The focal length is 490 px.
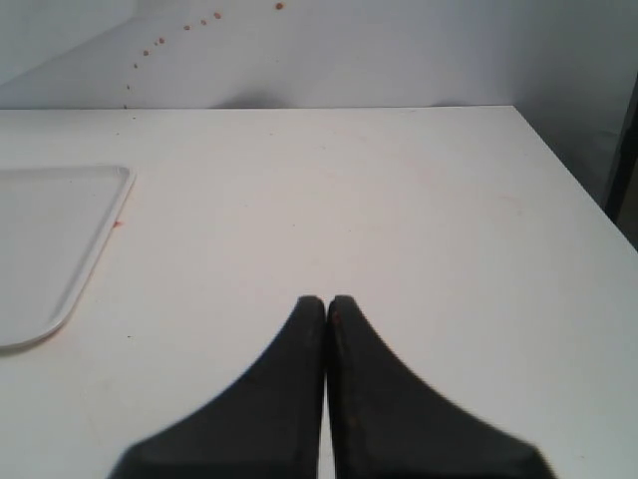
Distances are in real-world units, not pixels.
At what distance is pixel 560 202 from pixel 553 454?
1.016ft

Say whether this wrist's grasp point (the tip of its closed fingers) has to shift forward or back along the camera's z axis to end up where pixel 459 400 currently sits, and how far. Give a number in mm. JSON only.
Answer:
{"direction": "forward", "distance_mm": 207}

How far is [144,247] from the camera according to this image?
0.468 metres

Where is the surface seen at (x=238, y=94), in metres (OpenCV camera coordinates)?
(-0.123, -0.195, 0.764)

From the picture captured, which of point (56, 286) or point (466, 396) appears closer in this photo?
point (466, 396)

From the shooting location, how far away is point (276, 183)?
0.570m

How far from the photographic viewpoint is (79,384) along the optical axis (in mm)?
339

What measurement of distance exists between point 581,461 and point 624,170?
0.580 meters

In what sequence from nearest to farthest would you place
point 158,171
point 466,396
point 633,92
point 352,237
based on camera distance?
point 466,396, point 352,237, point 158,171, point 633,92

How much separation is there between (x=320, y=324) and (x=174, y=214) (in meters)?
0.444

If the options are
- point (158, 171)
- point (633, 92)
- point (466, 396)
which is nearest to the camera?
point (466, 396)

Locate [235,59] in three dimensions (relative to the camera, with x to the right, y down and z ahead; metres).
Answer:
(-0.122, -0.238, 0.732)

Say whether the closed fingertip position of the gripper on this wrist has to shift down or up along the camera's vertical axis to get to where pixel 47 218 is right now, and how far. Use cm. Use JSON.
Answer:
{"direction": "up", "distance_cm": 3.5}

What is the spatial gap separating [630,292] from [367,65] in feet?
1.546

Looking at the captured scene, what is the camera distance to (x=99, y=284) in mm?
424

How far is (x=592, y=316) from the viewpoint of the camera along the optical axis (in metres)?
0.391

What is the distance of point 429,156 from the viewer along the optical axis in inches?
24.64

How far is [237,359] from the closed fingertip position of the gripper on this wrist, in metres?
0.252

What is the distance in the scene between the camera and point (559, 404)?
1.066 feet

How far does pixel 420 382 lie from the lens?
0.250 ft

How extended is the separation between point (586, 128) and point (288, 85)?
0.462 meters

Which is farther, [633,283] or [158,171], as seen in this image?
[158,171]

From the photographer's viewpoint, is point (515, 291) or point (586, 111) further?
point (586, 111)

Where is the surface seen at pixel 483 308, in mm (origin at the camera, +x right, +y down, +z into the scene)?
(134, 72, 398)

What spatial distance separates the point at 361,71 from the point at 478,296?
44.3 centimetres

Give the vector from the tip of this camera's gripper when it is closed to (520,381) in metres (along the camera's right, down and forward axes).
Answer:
(0.138, 0.077, 0.220)

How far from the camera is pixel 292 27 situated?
0.706m
